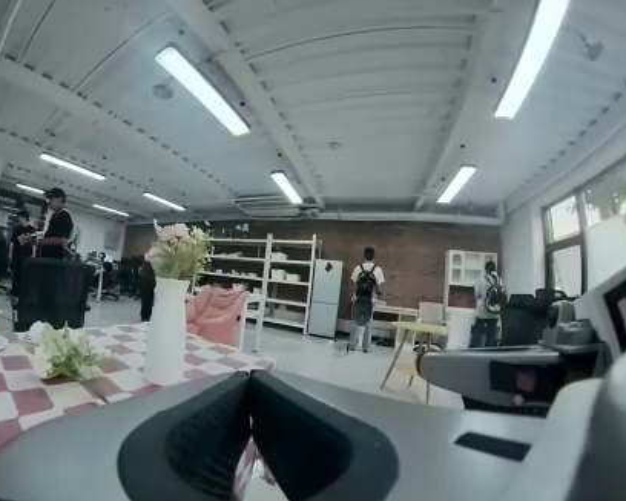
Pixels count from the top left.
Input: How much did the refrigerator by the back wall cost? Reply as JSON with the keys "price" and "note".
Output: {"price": null, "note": "I can't tell what the refrigerator cost from a photo."}
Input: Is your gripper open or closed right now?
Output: It looks closed, with the fingertips meeting.
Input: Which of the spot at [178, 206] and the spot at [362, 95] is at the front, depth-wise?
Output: The spot at [362, 95]
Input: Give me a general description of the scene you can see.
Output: You are in a large indoor workspace with long ceiling lights, a brick wall at the back and windows on the right. A table with a checkered cloth and flowers is close by on the left, with a pink cloth item behind it. Farther back there are white shelves, a fridge and several people standing around.
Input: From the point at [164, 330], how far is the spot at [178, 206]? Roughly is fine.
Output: 18 ft
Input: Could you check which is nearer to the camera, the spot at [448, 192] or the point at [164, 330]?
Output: The point at [164, 330]
